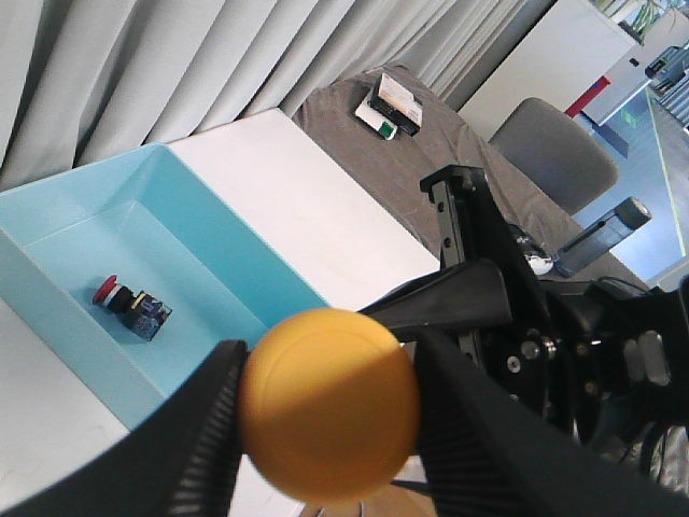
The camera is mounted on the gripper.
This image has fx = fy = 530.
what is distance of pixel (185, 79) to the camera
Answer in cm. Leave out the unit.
72.3
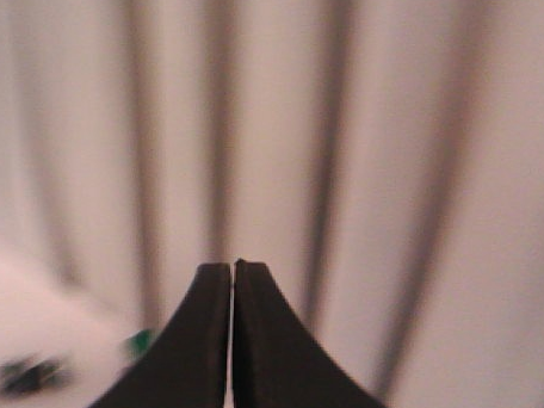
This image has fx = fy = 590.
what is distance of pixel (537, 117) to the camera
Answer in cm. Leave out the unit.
38.0
